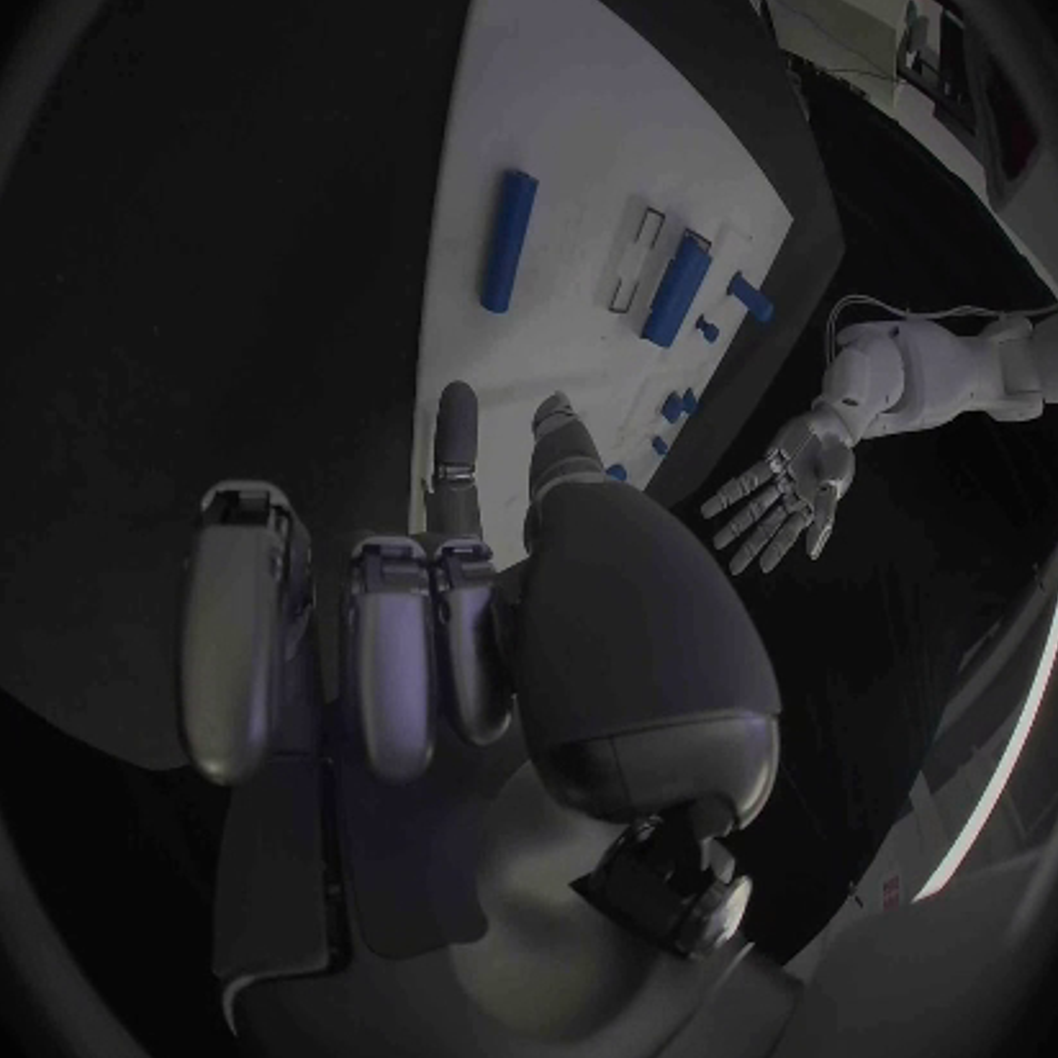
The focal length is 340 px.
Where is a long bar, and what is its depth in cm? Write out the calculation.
Location: (512, 240)
Edges: (489, 308), (521, 173)
Span in pixels = √((521 − 489)² + (308 − 173)²) = 139 px
Real span ≈ 4.9 cm
Distance from the camera = focal length × real span / span in pixels = 340 × 4.9 / 139 = 12.0 cm
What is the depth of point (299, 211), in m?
0.089
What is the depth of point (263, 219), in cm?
8.3
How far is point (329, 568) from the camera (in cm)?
21.7
